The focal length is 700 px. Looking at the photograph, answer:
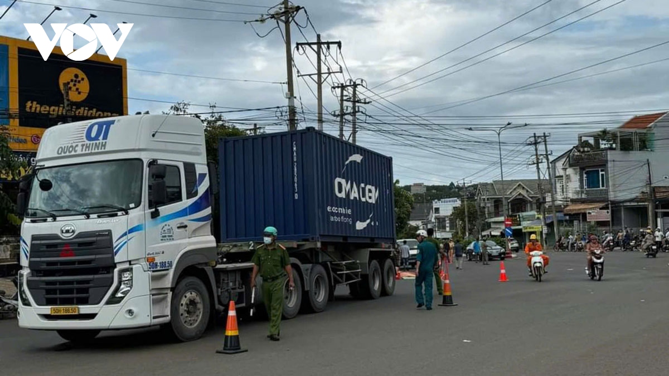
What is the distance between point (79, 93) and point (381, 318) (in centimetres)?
2201

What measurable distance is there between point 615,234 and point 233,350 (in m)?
56.2

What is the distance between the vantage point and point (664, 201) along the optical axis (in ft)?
193

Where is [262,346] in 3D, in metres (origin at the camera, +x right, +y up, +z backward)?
(-1.04, -2.29, -10.16)

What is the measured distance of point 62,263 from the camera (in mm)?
9789

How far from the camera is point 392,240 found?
20125 mm

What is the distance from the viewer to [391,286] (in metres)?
19.7

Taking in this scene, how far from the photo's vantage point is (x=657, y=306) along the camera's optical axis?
564 inches

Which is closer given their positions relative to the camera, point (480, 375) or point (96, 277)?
point (480, 375)

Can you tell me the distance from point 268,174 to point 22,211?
5.57 m

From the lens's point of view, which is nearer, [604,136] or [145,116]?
[145,116]

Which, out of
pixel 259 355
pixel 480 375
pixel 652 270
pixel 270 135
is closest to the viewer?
pixel 480 375

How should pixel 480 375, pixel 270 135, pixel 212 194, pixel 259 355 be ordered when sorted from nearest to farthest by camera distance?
pixel 480 375 < pixel 259 355 < pixel 212 194 < pixel 270 135

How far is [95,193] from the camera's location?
1011 centimetres

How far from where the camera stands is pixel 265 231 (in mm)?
11023

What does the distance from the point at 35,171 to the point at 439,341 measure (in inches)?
257

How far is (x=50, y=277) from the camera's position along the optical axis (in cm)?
984

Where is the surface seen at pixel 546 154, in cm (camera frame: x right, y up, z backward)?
(1990, 314, -6606)

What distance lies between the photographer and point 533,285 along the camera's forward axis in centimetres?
2142

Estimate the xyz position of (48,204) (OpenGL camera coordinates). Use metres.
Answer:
(-4.14, -0.23, -10.19)

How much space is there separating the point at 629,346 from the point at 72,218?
7.82 m

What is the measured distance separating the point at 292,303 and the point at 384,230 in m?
5.98

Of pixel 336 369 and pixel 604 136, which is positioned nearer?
pixel 336 369
